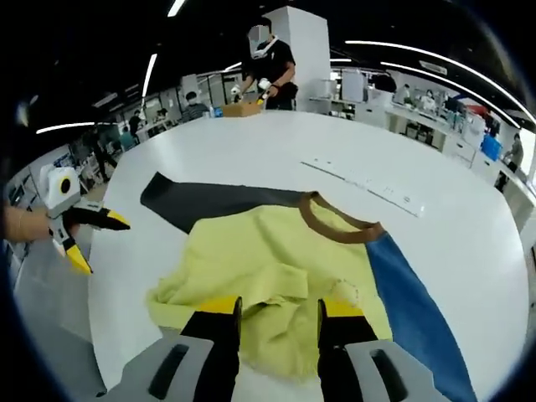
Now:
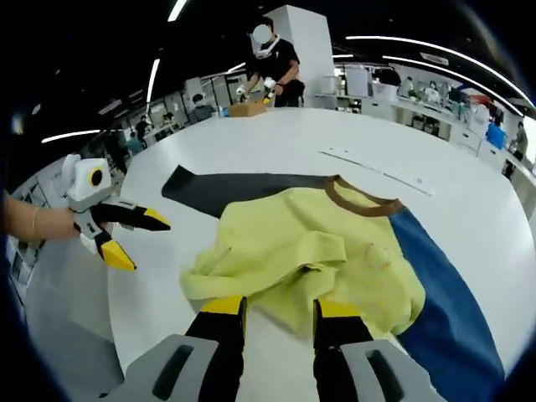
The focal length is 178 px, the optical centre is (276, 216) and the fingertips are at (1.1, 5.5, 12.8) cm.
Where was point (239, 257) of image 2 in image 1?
[200, 283]
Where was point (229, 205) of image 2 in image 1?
[198, 222]
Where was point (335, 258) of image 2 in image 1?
[296, 294]
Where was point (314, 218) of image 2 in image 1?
[283, 242]
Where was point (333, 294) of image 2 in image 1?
[289, 334]
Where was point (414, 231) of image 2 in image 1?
[394, 262]
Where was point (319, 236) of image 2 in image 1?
[281, 269]
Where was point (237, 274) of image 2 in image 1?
[195, 302]
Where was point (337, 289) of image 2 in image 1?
[296, 328]
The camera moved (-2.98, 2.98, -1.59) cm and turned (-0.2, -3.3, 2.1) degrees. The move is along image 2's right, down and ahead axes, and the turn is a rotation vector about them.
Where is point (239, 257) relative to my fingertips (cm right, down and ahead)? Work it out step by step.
Match in image 1: (200, 283)
Lens distortion: too large to triangulate
Depth by eye ≈ 16.8 cm
Right of the camera ≈ -3.7 cm
Down from the camera ≈ 4.0 cm
Offset = (right, down, depth) - fingertips = (-3.7, 4.0, 16.8) - (1.1, 5.5, 12.8) = (-4.8, -1.5, 4.0) cm
Between the fingers? no
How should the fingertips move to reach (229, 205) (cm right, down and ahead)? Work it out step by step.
Match in image 1: (198, 222)
Lens distortion: too large to triangulate
Depth by eye ≈ 28.0 cm
Right of the camera ≈ -7.7 cm
Down from the camera ≈ -1.8 cm
Offset = (right, down, depth) - fingertips = (-7.7, -1.8, 28.0) - (1.1, 5.5, 12.8) = (-8.8, -7.3, 15.2) cm
Between the fingers? no
